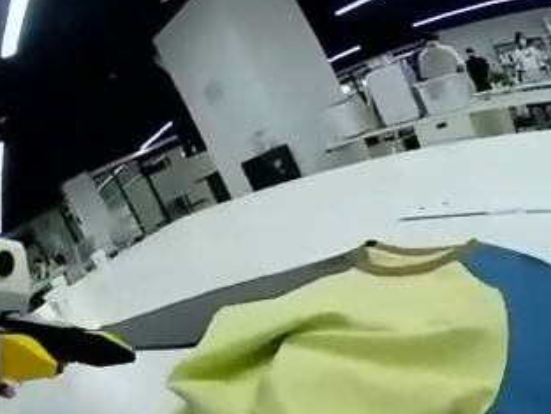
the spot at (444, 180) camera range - 24 inches.
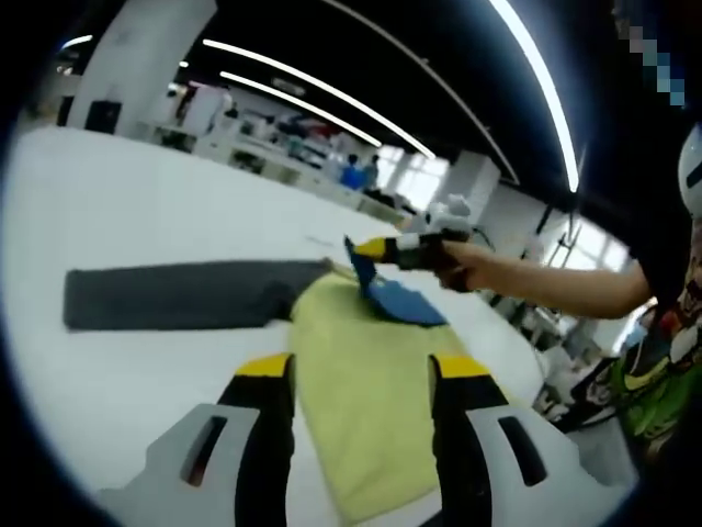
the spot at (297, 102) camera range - 201 inches.
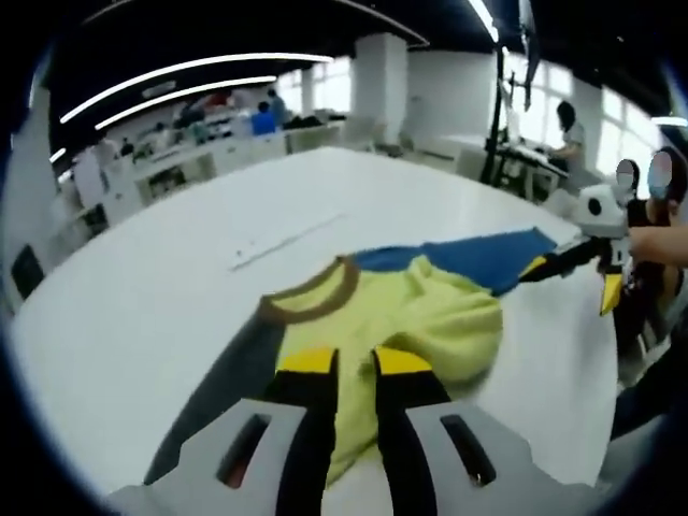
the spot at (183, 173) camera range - 132 inches.
